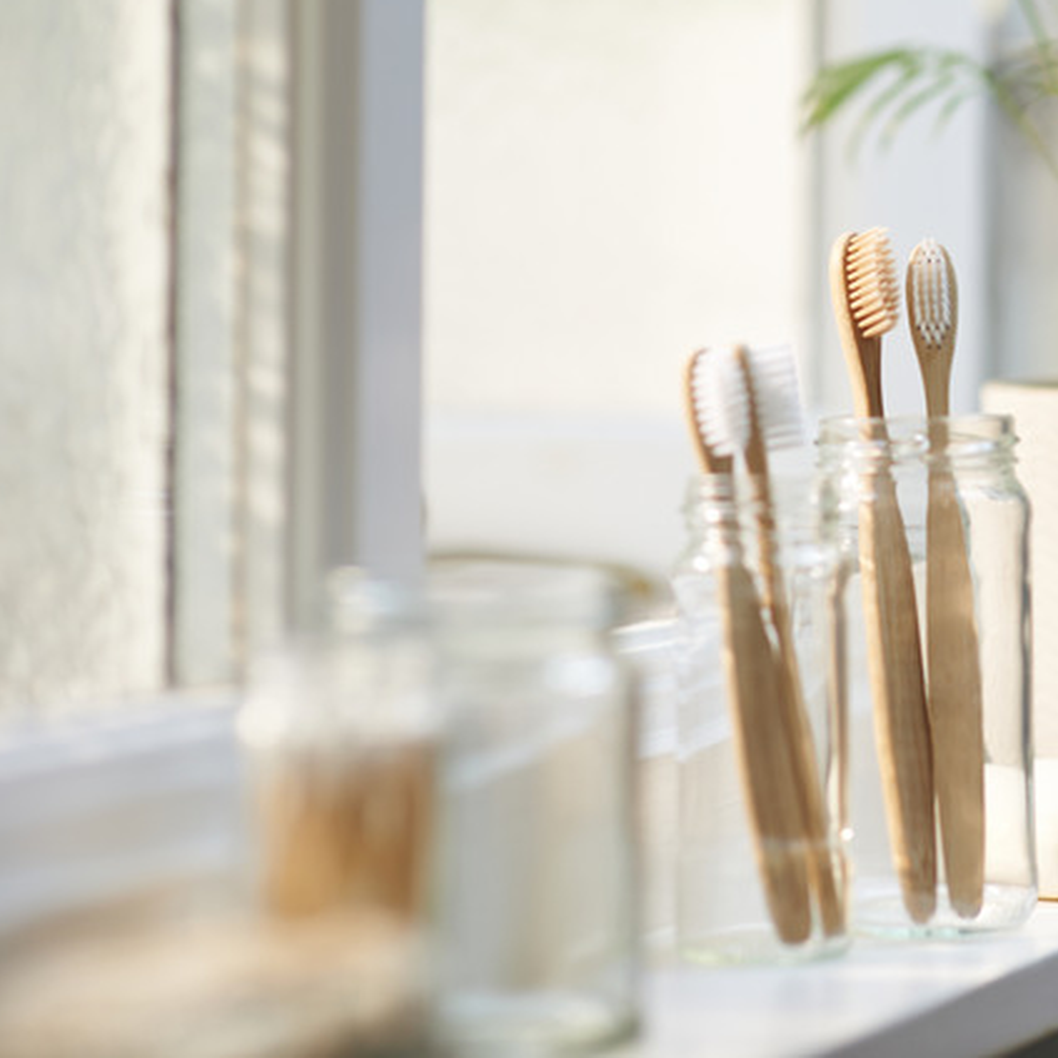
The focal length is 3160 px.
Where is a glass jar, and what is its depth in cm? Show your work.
Position in the image: (934, 672)
Edge pixels: (919, 417), (949, 931)
Span in pixels = sqrt((949 - 919)^2 + (931 - 417)^2) = 515 px
True span: about 14.0 cm
Distance = focal length * true span / span in pixels = 3160 * 14.0 / 515 = 85.9 cm
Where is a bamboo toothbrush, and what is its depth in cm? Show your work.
Position in the image: (889, 582)
Edge pixels: (859, 233), (919, 922)
Span in pixels = sqrt((919 - 859)^2 + (922 - 233)^2) = 692 px
True span: about 18.7 cm
Distance = focal length * true span / span in pixels = 3160 * 18.7 / 692 = 85.4 cm
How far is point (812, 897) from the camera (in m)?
0.821
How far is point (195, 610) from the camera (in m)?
0.829
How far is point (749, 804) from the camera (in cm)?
81.0
